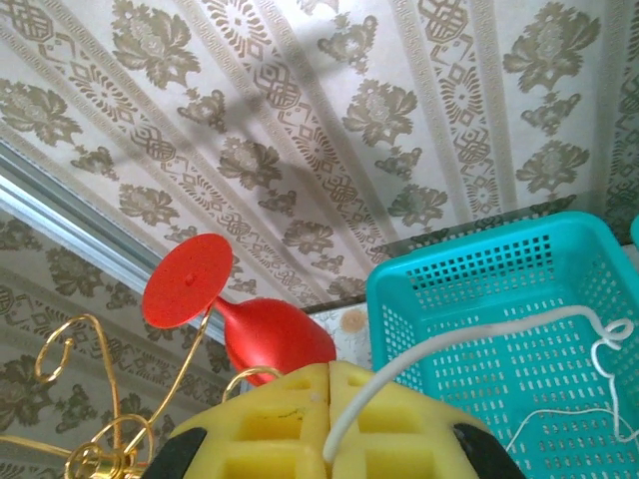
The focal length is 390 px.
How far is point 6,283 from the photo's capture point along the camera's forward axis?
0.38 metres

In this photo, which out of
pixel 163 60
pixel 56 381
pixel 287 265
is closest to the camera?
pixel 163 60

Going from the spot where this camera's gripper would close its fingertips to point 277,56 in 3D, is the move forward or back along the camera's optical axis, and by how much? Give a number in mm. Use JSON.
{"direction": "forward", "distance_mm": 218}

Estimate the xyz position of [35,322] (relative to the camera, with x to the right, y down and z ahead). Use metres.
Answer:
(-0.294, 0.084, 0.393)

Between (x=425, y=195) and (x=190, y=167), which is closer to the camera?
(x=190, y=167)

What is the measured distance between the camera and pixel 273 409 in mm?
72

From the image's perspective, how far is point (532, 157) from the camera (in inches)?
15.36

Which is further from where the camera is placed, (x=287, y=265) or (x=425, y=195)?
(x=287, y=265)

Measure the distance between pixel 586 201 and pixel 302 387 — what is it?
1.561 ft

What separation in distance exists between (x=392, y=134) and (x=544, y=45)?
137 millimetres

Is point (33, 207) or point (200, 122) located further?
point (33, 207)

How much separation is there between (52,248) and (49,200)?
5.8 cm

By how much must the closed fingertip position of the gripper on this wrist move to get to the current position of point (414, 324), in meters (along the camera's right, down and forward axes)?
(0.121, 0.079, 0.427)

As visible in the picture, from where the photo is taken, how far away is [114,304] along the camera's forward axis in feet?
1.58

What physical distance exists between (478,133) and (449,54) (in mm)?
89

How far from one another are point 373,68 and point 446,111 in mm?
80

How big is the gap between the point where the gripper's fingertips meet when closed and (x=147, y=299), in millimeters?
219

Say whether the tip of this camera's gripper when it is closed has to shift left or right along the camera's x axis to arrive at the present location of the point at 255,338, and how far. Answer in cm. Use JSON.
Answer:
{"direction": "left", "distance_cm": 5.5}

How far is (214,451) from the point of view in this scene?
58mm

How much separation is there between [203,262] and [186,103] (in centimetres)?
16.1

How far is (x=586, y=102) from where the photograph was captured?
0.34 m

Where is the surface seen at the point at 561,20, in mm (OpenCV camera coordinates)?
(178, -164, 288)

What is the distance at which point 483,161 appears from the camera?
1.295 ft

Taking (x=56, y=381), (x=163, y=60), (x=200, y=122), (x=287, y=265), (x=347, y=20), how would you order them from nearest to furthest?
(x=347, y=20), (x=163, y=60), (x=200, y=122), (x=56, y=381), (x=287, y=265)

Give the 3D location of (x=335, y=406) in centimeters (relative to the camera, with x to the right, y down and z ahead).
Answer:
(0.2, 3.0, 7.0)

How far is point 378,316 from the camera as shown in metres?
0.45

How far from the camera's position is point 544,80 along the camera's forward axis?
1.067 feet
